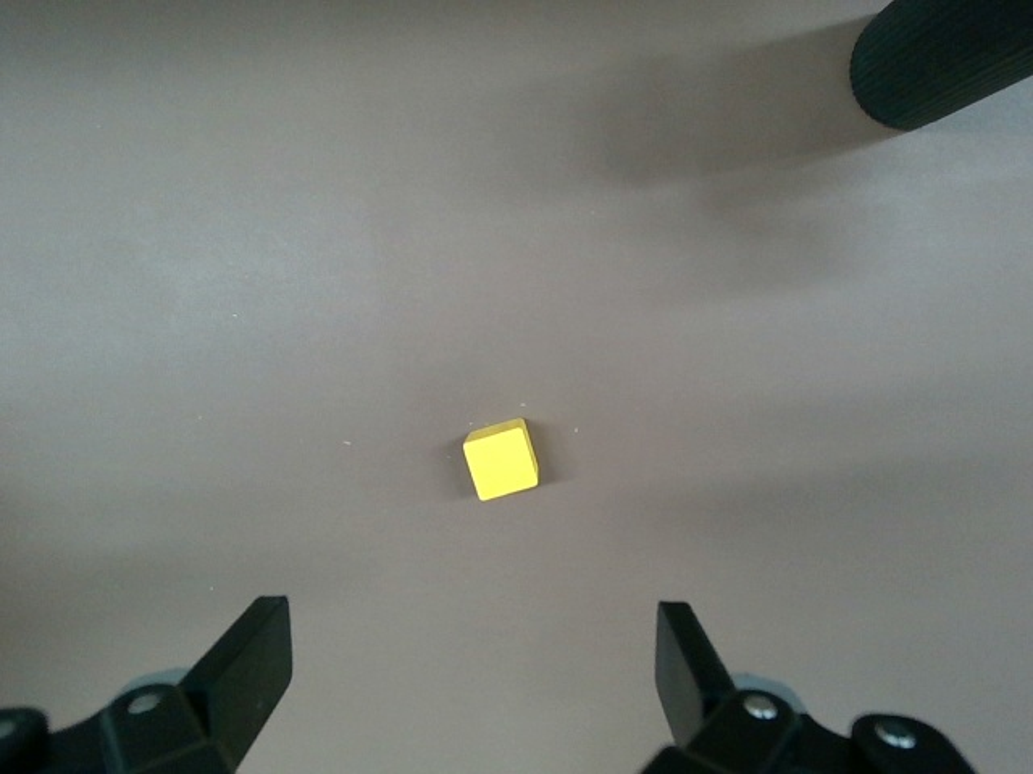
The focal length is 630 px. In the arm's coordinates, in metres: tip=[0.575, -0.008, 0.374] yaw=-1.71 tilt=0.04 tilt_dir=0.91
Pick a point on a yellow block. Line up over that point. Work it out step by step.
Yellow block: at (497, 460)
Spot straight below the gripper: (517, 426)
Error right in the image ≈ -0.015 m
Error up in the image ≈ -0.026 m
Image right, in the arm's axes = (cos(yaw), sin(yaw)) = (cos(-1.71), sin(-1.71)) = (-0.139, -0.990)
Image up, in the arm's axes = (-sin(yaw), cos(yaw)) = (0.990, -0.139)
Move = error right × image right + error up × image up = -0.015 × (-0.139, -0.990) + (-0.026) × (0.990, -0.139) = (-0.024, 0.018) m
New position = tip + move = (0.575, -0.008) + (-0.024, 0.018) = (0.551, 0.010) m
Length of the move = √((-0.024)² + 0.018²) = 0.030 m
Already lined up (within 0.02 m)? 0.030 ≥ 0.02, so no
